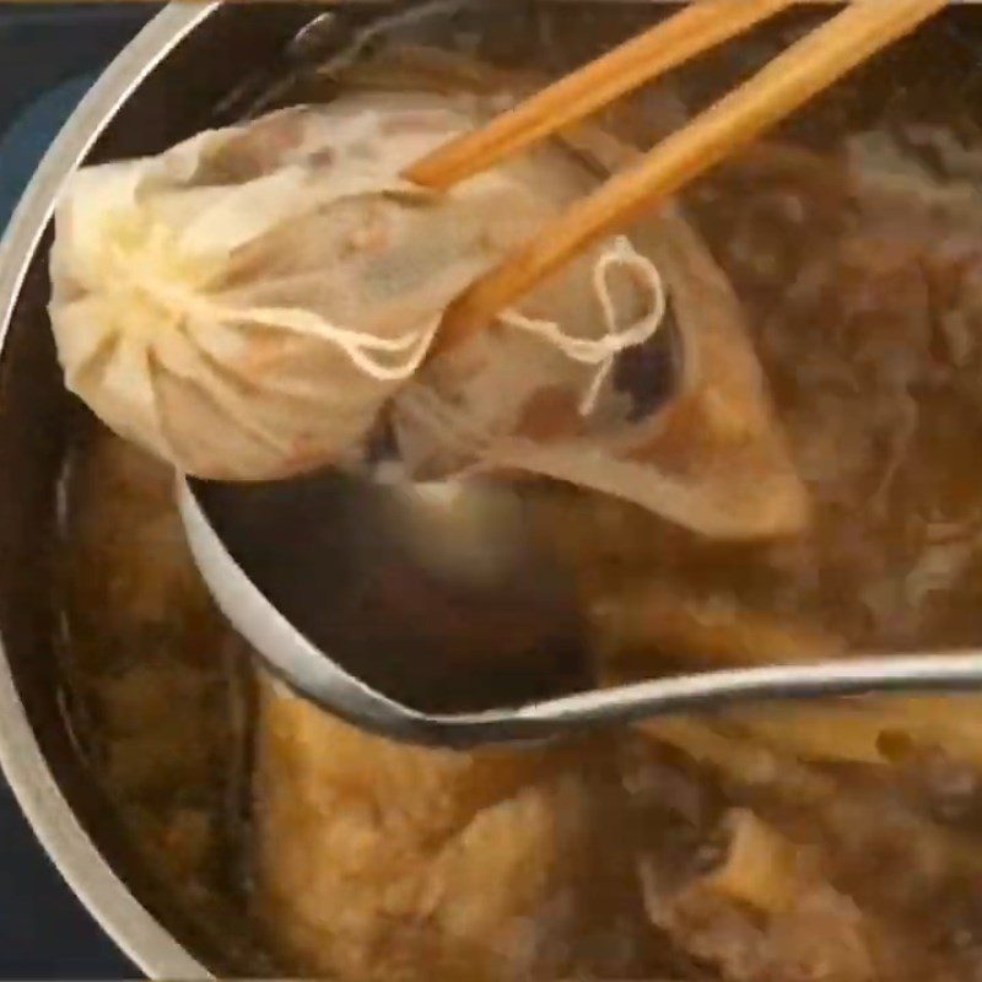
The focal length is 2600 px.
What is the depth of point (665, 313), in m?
0.49
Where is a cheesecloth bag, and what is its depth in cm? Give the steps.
Location: (279, 276)
Endpoints: (65, 376), (555, 147)
Size in the image = √((555 − 65)² + (376 − 147)²) = 541 px
Real size ≈ 9.3 cm
Distance from the camera = focal length × real size / size in the image = 2600 × 9.3 / 541 = 44.7 cm
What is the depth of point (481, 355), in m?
0.47
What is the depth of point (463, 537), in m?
0.50
